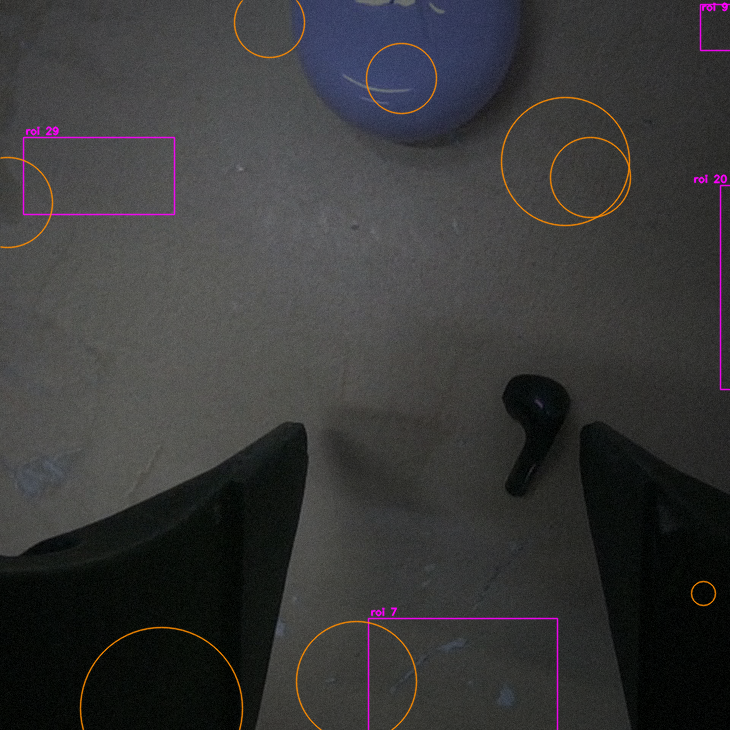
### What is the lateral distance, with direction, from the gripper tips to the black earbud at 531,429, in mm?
right: 22 millimetres

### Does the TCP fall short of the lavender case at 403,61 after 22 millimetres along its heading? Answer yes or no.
yes

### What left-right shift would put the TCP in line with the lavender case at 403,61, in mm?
left: 8 millimetres

